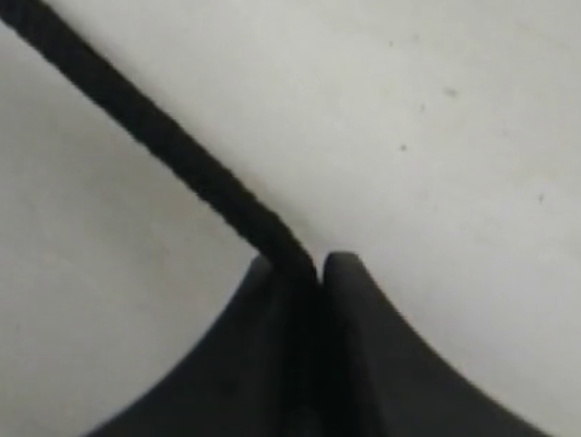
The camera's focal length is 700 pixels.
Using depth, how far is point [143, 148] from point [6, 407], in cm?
around 7.2 centimeters

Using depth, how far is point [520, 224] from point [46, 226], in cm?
around 12.5 centimeters

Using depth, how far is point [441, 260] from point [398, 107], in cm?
around 4.4 centimeters

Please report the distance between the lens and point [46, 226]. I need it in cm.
around 17.0 centimeters

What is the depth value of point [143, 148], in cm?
around 16.9 centimeters

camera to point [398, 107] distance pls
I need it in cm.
around 18.1 centimeters

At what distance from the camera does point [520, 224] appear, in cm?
around 19.6 centimeters

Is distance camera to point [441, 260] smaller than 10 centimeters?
no

